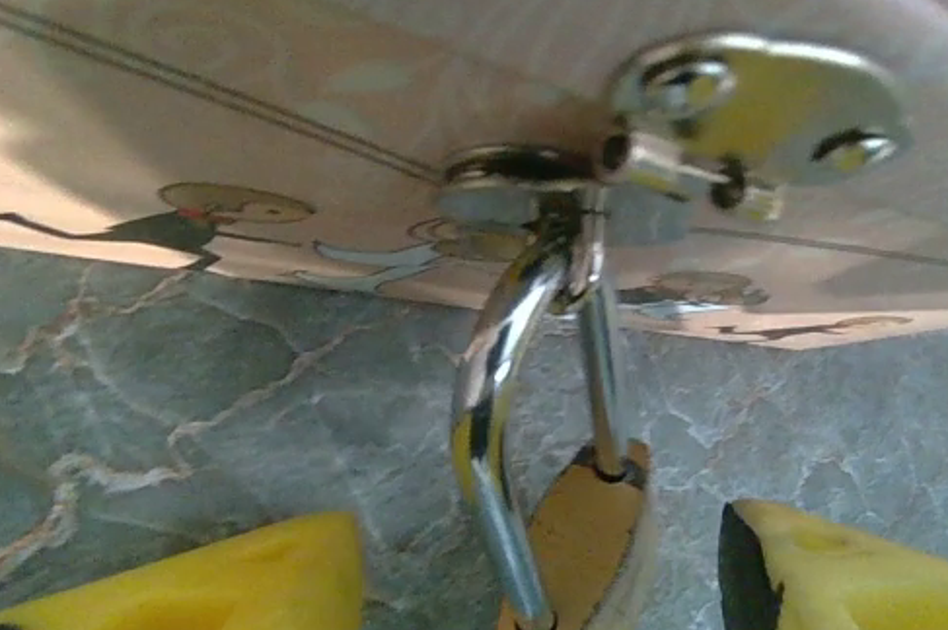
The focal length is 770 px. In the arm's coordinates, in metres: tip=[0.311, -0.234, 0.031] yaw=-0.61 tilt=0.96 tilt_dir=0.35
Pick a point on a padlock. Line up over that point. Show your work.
Padlock: at (577, 570)
Spot straight below the gripper: (541, 543)
Error right in the picture: about 0.003 m
Error up in the picture: about -0.003 m
Picture right, in the arm's axes = (cos(yaw), sin(yaw)) = (cos(-0.61), sin(-0.61)) = (0.820, -0.573)
Picture up, in the arm's axes = (-sin(yaw), cos(yaw)) = (0.573, 0.820)
Move = error right * picture right + error up * picture up = 0.003 * (0.820, -0.573) + (-0.003) * (0.573, 0.820) = (0.001, -0.004) m
Target = tip + move = (0.311, -0.234) + (0.001, -0.004) = (0.312, -0.238) m
Distance to move = sqrt(0.001^2 + (-0.004)^2) = 0.004 m
Lined up before the move (within 0.02 m)? 0.004 < 0.02, so yes
